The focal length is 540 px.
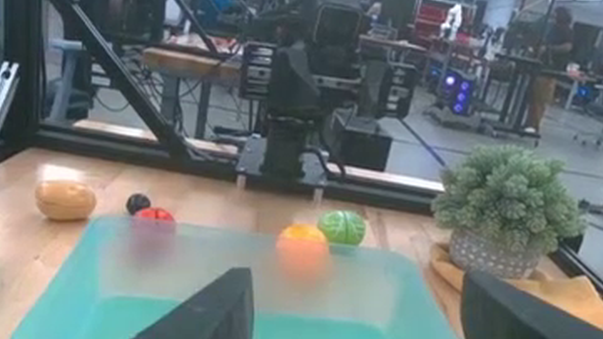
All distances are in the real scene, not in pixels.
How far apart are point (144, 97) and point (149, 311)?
0.377 meters

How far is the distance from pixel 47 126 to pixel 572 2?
15.016ft

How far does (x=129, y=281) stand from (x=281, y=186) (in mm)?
338

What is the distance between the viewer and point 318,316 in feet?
1.490

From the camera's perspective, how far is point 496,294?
8.9cm

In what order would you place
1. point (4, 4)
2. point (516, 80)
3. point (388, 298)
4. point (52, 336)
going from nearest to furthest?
point (52, 336)
point (388, 298)
point (4, 4)
point (516, 80)

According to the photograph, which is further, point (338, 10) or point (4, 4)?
point (4, 4)

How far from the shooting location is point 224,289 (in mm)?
93

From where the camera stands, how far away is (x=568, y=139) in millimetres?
4483

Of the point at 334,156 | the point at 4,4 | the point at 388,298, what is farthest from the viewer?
the point at 334,156

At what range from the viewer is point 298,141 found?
742mm

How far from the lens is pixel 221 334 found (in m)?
0.081

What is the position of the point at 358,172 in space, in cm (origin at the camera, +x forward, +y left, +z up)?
(86.4, -8.9, -0.6)

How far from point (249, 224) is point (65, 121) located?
350 millimetres

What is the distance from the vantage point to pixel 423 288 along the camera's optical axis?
0.396 meters

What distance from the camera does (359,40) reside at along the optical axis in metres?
0.578

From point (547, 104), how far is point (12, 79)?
14.734 feet

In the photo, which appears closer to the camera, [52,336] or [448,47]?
[52,336]

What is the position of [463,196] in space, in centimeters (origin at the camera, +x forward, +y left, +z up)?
(54.9, -16.4, -2.8)

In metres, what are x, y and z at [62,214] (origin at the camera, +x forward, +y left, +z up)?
(0.531, 0.236, -0.045)

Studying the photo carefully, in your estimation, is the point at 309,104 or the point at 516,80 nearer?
the point at 309,104

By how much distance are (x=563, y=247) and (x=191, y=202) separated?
0.473 metres

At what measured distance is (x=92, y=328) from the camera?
1.273 ft
